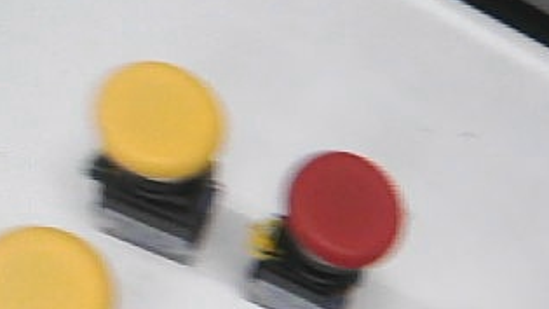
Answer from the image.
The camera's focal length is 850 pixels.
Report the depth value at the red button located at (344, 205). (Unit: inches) about 10.3 in
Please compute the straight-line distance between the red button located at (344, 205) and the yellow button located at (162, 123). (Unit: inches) about 2.3 in
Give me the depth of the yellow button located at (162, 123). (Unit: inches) about 10.0 in
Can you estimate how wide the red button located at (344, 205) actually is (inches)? about 1.4 in
